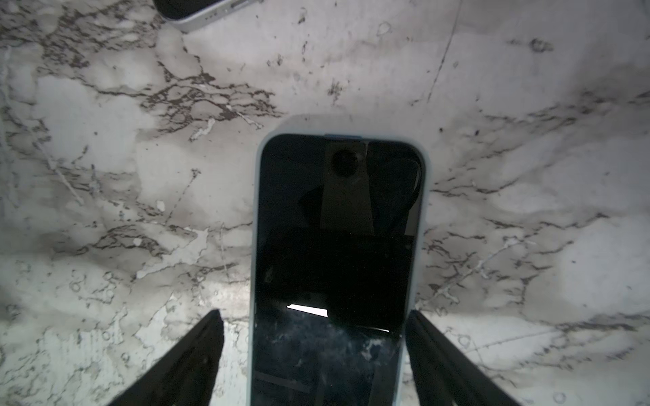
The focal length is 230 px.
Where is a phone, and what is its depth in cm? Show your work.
Location: (338, 228)
Edges: (251, 268), (413, 276)
Apparent size = sqrt((413 - 251)**2 + (276 - 268)**2) = 162 px
Physical size ~ 7.3 cm
Depth = focal length * physical size / apparent size = 230 * 7.3 / 162 = 10.4 cm
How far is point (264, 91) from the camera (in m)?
0.10
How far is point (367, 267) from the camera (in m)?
0.10
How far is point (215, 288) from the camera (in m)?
0.12
